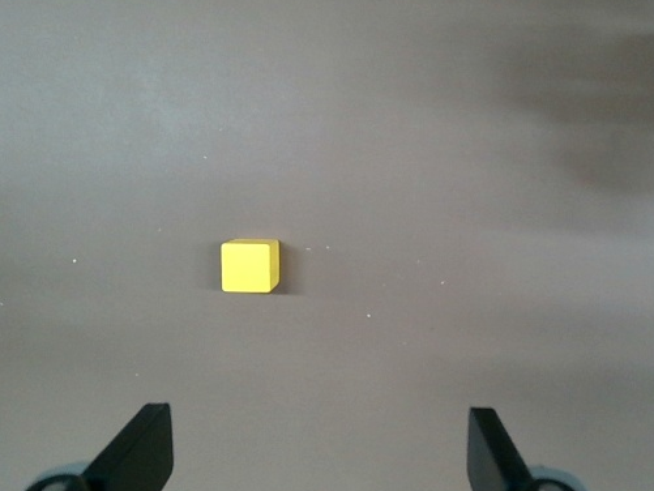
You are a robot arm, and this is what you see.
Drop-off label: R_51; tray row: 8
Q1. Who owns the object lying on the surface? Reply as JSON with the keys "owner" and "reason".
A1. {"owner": null, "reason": "The photo can't show who owns the object, so I can't tell."}

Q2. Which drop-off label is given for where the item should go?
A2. The drop-off label is R_51.

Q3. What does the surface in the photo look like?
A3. It is a plain, smooth grey surface with a few tiny pale specks on it.

Q4. I want to know how far point [86, 428] is from the camera. In m, please. Digits only.
A4. 0.609

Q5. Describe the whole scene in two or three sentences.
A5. A single yellow block sits on a plain grey surface, left of the centre of the view, with soft shadows on either side of it. Two black gripper fingers reach in from the bottom left and bottom right. The rest of the surface is empty apart from some tiny pale specks and a darker shadow at the upper right.

